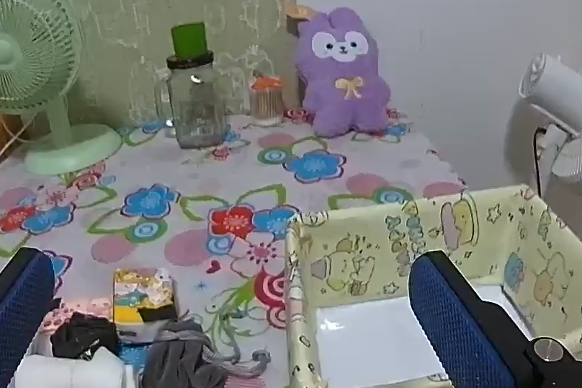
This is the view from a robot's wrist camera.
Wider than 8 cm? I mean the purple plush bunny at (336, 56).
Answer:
yes
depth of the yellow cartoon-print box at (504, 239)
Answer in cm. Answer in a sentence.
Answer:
From the viewpoint of this photo, the yellow cartoon-print box at (504, 239) is 29.7 cm away.
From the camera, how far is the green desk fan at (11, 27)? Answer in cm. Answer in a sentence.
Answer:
Seen from the camera, the green desk fan at (11, 27) lies at a depth of 53.7 cm.
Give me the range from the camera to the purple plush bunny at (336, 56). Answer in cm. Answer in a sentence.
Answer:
The depth of the purple plush bunny at (336, 56) is 66.7 cm.
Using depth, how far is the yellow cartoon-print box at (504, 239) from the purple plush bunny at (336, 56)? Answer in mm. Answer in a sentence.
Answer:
Between the yellow cartoon-print box at (504, 239) and the purple plush bunny at (336, 56), the distance is 423 mm.
